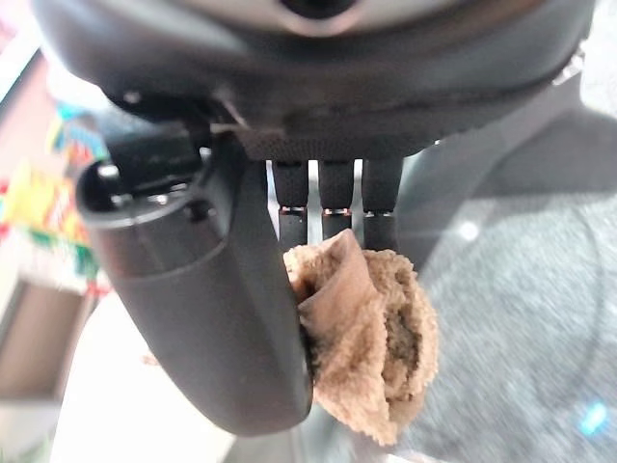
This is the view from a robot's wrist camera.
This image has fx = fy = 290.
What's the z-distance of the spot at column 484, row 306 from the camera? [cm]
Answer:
46cm
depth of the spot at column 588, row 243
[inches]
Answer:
16in
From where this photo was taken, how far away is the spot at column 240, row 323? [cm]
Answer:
7cm
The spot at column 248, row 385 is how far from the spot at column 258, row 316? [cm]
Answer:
2cm
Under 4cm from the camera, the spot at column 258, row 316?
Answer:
no
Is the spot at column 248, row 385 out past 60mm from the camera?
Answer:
yes
